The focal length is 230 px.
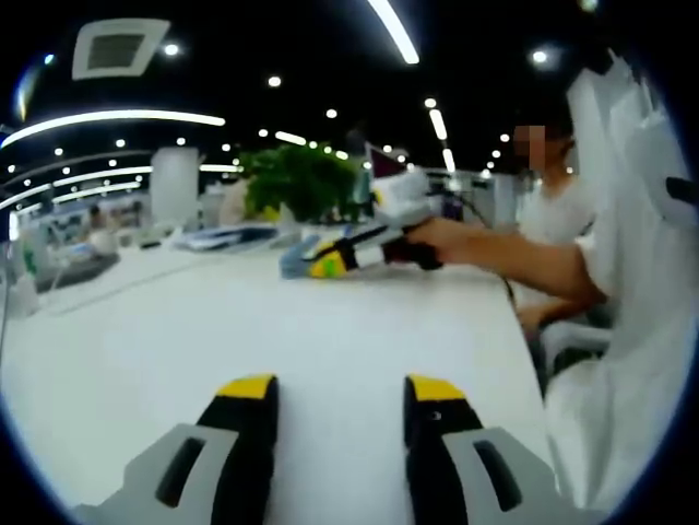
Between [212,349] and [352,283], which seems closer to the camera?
[212,349]

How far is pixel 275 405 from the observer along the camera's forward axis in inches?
3.91

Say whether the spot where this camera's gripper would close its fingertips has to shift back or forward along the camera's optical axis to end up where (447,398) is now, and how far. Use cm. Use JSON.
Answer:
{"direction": "back", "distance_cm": 4.1}

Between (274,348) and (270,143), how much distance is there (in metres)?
5.92

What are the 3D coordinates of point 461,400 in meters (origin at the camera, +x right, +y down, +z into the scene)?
(0.047, 0.056, 0.080)

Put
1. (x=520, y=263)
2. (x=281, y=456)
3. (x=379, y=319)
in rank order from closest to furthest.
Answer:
(x=281, y=456)
(x=379, y=319)
(x=520, y=263)

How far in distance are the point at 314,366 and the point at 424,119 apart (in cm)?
496.2

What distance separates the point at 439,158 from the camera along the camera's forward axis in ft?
15.76

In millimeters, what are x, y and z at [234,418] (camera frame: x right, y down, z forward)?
(-42, 54, 65)

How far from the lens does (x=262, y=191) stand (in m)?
0.51

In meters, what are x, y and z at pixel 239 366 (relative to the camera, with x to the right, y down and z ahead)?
(-0.074, 0.065, 0.135)

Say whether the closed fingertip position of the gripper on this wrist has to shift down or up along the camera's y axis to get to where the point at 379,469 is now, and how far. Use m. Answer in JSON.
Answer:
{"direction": "down", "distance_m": 0.034}

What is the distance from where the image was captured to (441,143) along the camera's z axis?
463.4cm

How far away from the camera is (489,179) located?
4.55m

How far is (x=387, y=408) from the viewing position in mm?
109

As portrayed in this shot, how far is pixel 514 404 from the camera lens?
0.313 ft

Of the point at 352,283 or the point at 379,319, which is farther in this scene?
the point at 352,283

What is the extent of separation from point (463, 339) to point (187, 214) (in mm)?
5446

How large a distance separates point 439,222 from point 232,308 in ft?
0.93

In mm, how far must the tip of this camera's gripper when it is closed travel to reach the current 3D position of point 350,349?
41

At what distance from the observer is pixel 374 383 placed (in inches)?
5.07

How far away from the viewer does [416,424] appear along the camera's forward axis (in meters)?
0.07

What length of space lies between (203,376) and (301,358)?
0.07m

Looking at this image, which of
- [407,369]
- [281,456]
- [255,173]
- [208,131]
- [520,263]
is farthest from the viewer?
[208,131]

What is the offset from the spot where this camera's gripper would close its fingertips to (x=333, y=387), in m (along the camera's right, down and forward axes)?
(-0.007, 0.019, 0.001)

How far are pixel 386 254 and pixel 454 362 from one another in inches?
7.62

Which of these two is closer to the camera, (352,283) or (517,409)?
(517,409)
